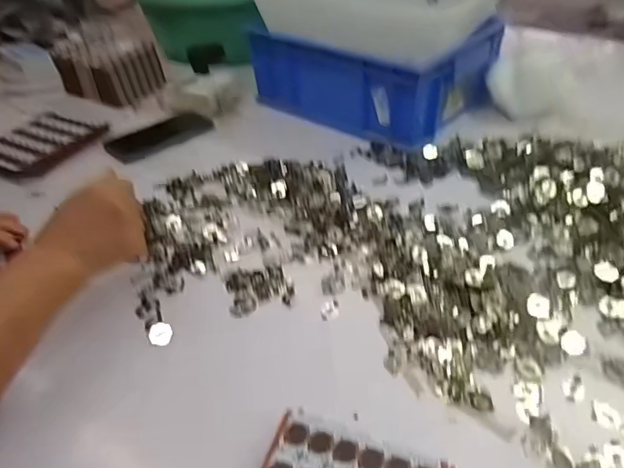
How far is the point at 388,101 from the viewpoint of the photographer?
0.685 metres

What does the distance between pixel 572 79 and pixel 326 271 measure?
53.2 cm

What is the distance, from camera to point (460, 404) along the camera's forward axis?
39.7 centimetres

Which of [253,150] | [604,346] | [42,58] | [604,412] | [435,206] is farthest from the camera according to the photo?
[42,58]

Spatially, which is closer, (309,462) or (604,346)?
(309,462)

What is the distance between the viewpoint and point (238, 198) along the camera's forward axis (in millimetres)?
637

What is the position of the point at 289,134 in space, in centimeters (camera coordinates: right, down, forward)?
(-3.4, -15.1, 74.9)

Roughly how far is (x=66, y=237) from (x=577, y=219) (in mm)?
524

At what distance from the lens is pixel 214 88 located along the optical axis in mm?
848

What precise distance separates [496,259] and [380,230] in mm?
128

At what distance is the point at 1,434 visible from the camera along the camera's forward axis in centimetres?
37.4

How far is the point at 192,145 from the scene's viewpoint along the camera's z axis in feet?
2.460

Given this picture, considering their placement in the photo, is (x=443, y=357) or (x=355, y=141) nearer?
(x=443, y=357)

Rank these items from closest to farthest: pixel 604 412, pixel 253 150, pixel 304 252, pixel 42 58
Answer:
pixel 604 412 < pixel 304 252 < pixel 253 150 < pixel 42 58

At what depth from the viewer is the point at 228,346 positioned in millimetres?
437

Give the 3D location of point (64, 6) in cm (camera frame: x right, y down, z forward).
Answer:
(-58.3, -53.6, 116.5)

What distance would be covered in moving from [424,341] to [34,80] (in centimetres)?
94.9

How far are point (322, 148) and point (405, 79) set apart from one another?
15.3 centimetres

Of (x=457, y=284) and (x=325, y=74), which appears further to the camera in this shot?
(x=325, y=74)

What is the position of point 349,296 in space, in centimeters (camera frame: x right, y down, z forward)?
(3.8, 6.3, 49.4)

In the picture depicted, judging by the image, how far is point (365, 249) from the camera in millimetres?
547

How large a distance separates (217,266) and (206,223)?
85mm

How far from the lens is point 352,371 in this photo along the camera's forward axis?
42.5 cm
